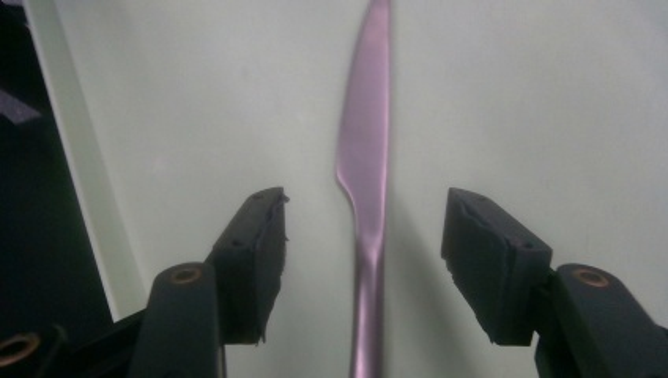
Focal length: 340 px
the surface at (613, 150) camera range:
0.131 metres
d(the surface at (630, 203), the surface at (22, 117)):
0.287 metres
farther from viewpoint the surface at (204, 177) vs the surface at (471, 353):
the surface at (204, 177)
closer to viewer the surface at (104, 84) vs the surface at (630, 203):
the surface at (630, 203)
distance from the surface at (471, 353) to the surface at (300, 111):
0.121 metres
